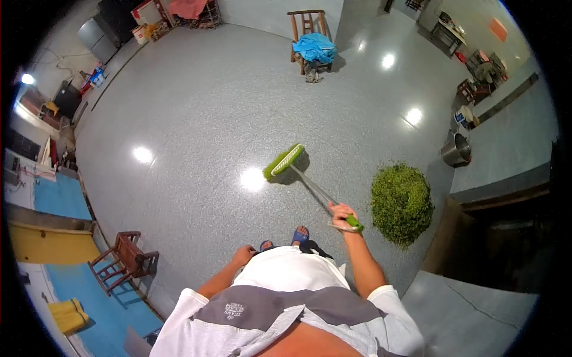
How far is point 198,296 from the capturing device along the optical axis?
0.297 m

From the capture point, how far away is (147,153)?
1.634 metres

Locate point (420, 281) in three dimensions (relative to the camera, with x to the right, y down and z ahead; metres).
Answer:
(1.296, 0.965, 1.181)

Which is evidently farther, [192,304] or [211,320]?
[192,304]

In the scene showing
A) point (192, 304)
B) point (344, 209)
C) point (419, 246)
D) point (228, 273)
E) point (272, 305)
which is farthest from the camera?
point (419, 246)

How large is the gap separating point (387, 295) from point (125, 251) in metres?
1.746

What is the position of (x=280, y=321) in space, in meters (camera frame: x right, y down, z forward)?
(-0.005, 0.186, 0.189)

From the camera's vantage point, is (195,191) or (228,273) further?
(195,191)

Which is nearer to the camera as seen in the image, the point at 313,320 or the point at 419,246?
the point at 313,320

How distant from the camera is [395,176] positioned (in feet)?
4.783

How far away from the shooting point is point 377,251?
144.4cm

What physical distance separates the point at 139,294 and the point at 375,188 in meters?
2.450

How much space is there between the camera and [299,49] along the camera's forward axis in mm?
1448

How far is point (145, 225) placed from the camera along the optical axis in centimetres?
144.1

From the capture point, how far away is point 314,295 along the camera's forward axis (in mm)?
252

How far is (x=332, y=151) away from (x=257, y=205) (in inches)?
30.86

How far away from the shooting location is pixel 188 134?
1.661 meters

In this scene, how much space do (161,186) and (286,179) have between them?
4.108 feet

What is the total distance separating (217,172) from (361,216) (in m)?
1.295

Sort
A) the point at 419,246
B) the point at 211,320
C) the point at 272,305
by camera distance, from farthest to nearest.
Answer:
the point at 419,246, the point at 272,305, the point at 211,320

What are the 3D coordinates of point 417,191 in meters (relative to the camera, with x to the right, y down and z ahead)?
(1.088, 0.090, 1.214)

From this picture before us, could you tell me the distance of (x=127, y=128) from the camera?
1.864 meters

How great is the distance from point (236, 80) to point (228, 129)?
0.656 m
